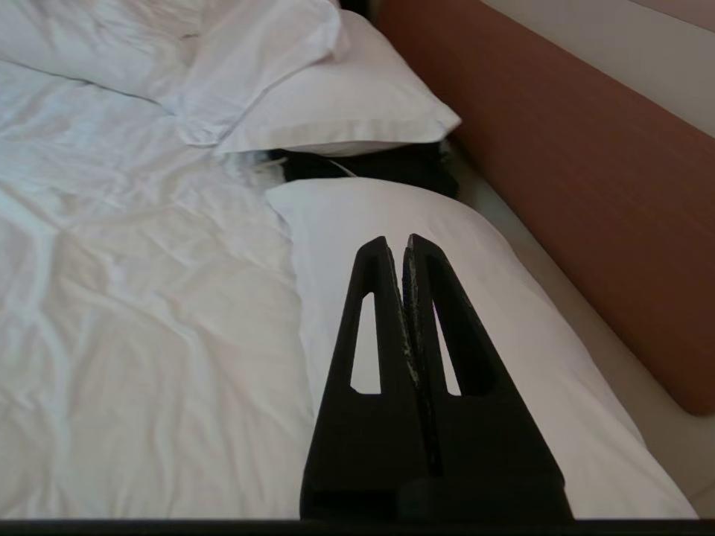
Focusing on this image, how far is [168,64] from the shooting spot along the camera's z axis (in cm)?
109.7

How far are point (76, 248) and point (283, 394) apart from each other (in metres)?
0.373

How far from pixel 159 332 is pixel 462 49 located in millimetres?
1001

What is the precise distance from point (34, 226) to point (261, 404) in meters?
0.435

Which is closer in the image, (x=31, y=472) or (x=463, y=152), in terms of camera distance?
(x=31, y=472)

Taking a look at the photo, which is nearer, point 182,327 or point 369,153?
point 182,327

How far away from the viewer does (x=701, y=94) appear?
687mm

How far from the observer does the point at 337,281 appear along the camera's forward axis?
0.659 metres

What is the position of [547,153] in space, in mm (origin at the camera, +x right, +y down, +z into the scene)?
(367, -220, 921)

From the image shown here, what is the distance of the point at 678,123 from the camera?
68.8cm

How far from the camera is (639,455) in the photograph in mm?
452

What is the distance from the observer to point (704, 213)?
0.644 meters

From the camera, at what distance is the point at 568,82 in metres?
0.885

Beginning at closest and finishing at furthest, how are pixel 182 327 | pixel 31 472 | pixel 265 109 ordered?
pixel 31 472
pixel 182 327
pixel 265 109

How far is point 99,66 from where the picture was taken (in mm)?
1071

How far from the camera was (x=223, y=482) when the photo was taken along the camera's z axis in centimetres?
50.8

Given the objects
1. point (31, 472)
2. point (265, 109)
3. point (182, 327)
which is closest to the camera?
point (31, 472)

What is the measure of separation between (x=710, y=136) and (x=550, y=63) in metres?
0.371

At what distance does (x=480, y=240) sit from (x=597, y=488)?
1.230 ft

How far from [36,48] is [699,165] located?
1.274 m

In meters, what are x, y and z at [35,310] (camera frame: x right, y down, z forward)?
(-0.398, 0.053, 0.596)

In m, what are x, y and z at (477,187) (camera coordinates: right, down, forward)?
(0.289, -0.192, 1.155)

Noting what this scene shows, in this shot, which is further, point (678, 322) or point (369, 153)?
point (369, 153)
